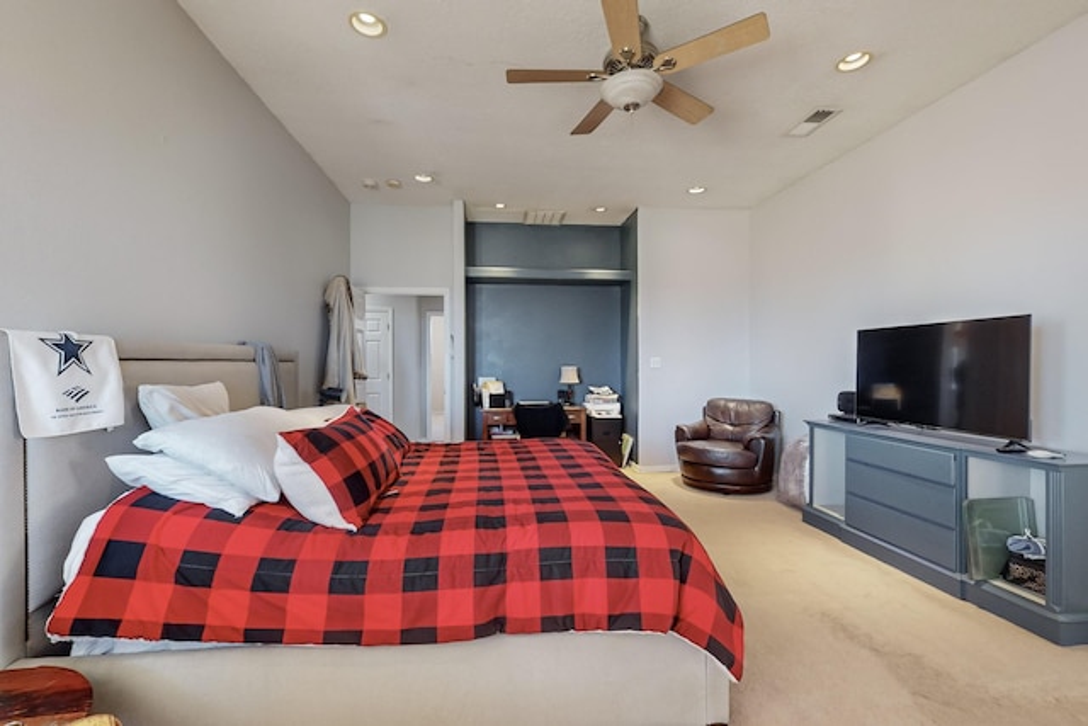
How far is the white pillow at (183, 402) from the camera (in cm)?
169.7
